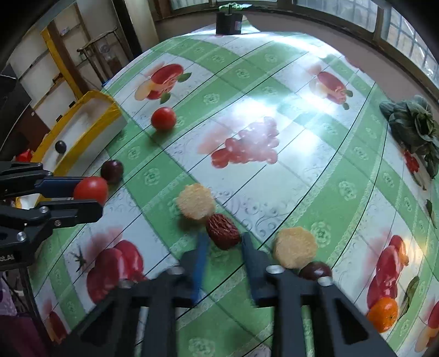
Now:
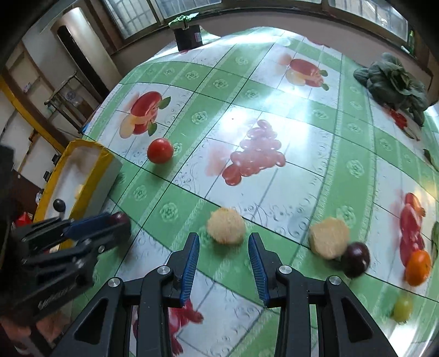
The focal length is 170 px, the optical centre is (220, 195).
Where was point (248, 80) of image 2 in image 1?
[271, 77]
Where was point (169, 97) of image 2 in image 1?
[189, 73]
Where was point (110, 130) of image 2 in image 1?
[128, 89]
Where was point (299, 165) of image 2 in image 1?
[289, 168]
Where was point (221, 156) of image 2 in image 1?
[216, 139]
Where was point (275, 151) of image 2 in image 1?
[270, 148]
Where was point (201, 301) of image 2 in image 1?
[152, 267]
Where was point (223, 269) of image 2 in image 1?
[181, 243]
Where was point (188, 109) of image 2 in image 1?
[204, 89]
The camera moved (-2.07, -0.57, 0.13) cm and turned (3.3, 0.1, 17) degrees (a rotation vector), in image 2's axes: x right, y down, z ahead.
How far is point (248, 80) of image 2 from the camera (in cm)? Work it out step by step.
In image 1: (271, 77)
Lens distortion: too large to triangulate
Depth ≈ 21.3 cm
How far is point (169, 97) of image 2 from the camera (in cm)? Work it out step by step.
In image 1: (189, 73)
Lens distortion: too large to triangulate
Depth ≈ 22.0 cm
